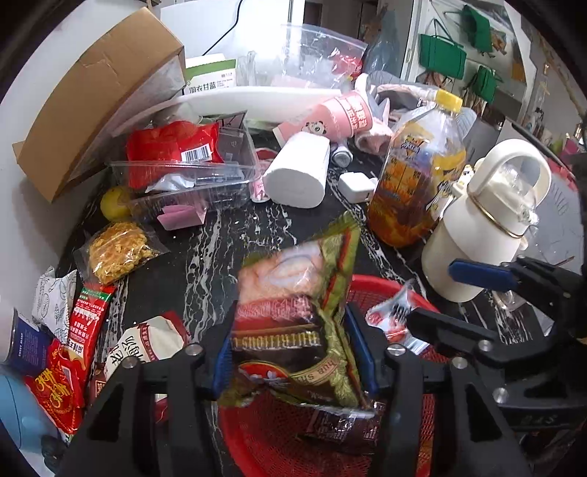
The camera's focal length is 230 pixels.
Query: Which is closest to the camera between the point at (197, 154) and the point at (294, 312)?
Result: The point at (294, 312).
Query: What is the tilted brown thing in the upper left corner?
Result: It is a cardboard box.
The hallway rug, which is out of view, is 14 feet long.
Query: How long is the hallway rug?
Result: The hallway rug is 14 feet long.
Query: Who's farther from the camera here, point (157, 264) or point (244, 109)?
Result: Point (244, 109).
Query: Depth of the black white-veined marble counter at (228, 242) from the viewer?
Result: Roughly 25.8cm.
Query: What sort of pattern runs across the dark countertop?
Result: It has white, marble-like veins and streaks.
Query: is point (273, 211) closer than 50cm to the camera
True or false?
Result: True.
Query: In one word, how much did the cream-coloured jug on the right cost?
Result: Unknown
